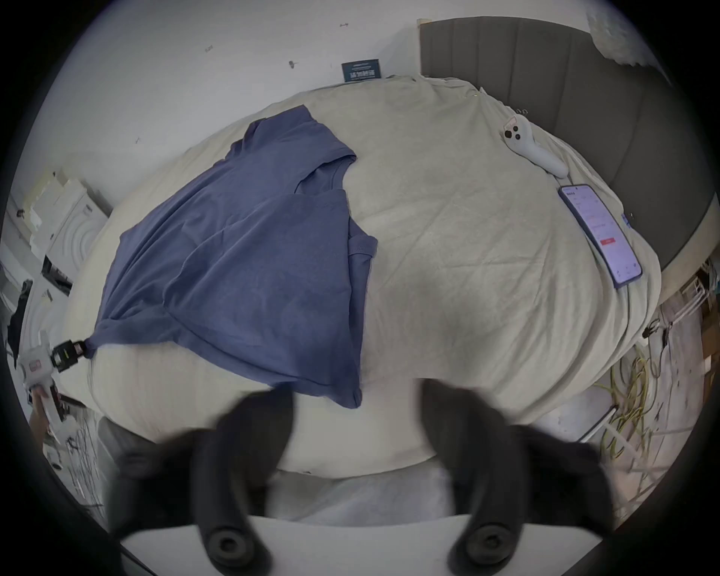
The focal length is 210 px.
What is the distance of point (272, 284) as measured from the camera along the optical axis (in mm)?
183

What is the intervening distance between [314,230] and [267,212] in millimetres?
61

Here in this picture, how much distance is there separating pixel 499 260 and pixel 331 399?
0.19 metres

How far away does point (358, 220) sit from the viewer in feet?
0.71

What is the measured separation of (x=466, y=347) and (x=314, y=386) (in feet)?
0.39

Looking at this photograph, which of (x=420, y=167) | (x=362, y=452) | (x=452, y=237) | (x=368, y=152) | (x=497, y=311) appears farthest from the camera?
(x=368, y=152)

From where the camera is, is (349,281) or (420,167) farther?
(420,167)

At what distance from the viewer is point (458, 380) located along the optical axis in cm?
13.7

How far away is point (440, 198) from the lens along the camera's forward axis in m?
0.21

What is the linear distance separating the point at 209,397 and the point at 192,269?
5.67 inches

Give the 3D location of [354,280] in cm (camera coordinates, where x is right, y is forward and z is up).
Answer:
(-0.5, 17.8, 0.7)

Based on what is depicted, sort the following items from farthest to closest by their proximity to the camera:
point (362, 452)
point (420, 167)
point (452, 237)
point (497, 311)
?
1. point (420, 167)
2. point (452, 237)
3. point (497, 311)
4. point (362, 452)

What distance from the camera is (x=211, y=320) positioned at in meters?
0.18

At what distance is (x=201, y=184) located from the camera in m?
0.31

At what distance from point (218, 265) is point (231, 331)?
0.244ft

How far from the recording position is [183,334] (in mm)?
180

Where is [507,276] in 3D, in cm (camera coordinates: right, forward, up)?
(13.3, 16.3, 1.1)

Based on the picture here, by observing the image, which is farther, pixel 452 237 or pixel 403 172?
pixel 403 172

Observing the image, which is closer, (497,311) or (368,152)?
(497,311)

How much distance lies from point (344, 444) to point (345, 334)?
3.44 inches

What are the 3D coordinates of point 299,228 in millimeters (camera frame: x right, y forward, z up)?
(-62, 206, 61)

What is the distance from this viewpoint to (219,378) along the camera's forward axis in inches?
6.45

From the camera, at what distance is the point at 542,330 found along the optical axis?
0.451 feet
